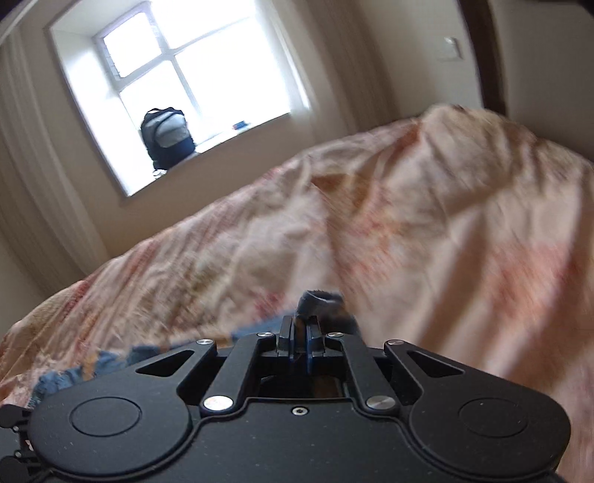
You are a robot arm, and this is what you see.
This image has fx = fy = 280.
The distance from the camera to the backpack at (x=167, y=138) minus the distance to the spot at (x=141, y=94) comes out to -1ft.
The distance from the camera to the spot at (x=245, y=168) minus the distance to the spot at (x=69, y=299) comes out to 4ft.
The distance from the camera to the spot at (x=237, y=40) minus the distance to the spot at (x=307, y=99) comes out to 1ft.
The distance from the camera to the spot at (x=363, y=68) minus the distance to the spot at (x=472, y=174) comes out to 3ft.
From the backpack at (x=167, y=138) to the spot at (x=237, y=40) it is 3ft.
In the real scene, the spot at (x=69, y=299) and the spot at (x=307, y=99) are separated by 5ft, point to point.
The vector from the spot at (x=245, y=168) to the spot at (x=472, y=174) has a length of 5ft.
